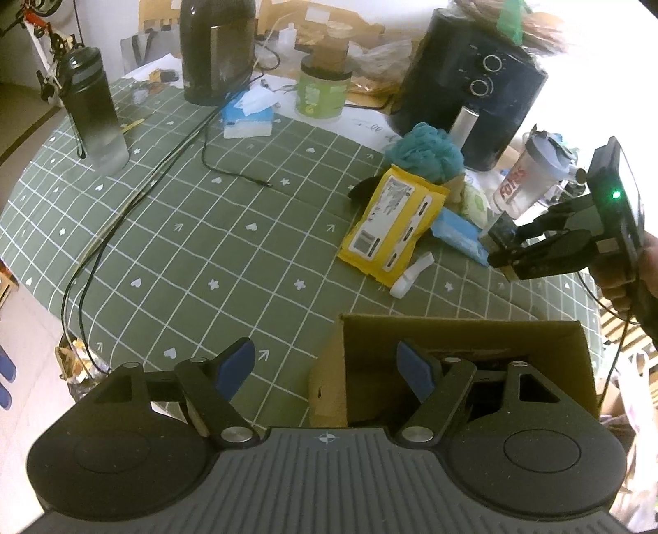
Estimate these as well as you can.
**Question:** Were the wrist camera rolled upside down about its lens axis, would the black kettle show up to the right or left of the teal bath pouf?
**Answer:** right

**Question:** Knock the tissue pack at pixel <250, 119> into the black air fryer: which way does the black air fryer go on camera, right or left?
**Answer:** right

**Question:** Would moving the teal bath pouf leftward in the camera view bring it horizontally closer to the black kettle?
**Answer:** yes

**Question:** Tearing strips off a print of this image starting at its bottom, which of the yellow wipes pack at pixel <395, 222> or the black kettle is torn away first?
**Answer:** the yellow wipes pack

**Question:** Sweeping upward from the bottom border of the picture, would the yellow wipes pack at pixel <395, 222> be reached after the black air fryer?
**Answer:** no

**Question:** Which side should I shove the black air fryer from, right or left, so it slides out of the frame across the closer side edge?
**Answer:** left

